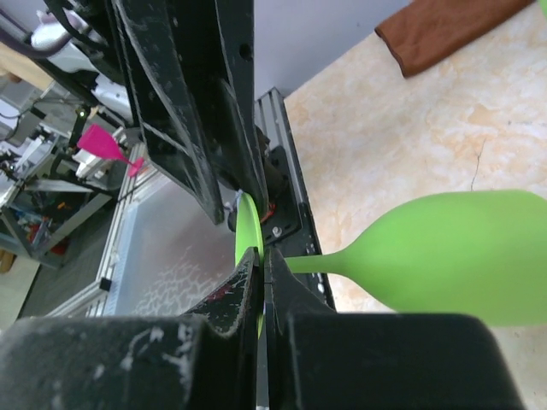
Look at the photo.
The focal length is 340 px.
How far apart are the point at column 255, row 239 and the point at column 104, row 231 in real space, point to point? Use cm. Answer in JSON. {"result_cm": 336.2}
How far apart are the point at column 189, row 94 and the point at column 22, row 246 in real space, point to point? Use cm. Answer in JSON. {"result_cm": 391.0}
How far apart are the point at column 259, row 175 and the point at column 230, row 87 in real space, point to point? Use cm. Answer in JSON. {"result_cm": 4.5}
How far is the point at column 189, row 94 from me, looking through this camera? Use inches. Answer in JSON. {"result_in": 6.1}
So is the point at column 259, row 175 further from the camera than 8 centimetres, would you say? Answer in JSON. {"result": true}
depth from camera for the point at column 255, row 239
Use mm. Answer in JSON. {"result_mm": 154}
